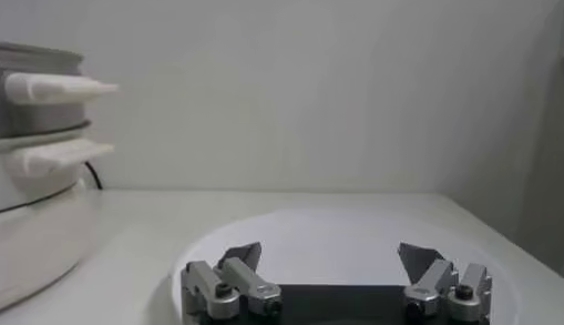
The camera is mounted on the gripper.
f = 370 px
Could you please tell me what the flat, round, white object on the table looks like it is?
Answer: It looks like a white plate or a similar flat disc.
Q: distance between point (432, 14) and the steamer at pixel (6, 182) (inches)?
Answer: Around 26.1 inches.
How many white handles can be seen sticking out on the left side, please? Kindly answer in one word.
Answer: Two
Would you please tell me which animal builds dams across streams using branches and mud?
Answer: The beaver
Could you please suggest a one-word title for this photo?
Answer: Gripper
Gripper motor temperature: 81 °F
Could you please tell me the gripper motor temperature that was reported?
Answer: 81 °F
